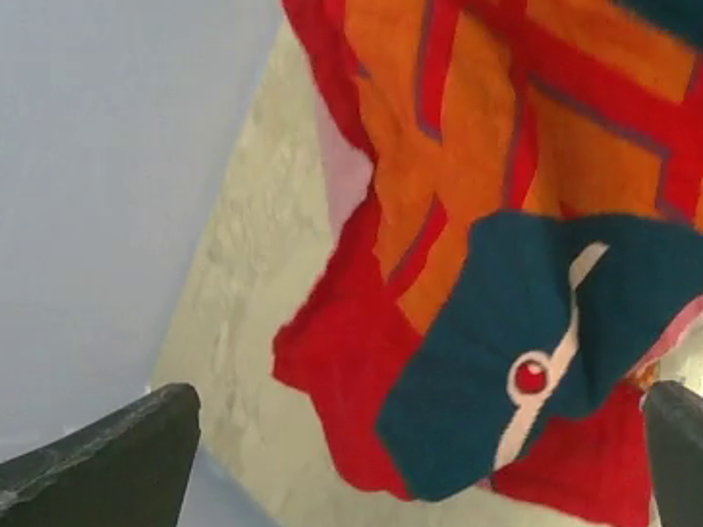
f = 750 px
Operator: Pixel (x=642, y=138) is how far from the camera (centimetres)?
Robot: 37.8 cm from the camera.
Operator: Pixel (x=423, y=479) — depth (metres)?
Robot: I'd say 0.440 m.
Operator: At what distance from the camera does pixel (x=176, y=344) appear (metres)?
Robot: Somewhere near 0.705 m.
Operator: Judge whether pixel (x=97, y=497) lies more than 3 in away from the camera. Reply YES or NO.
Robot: YES.
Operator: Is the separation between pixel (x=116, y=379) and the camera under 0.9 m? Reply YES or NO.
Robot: YES.
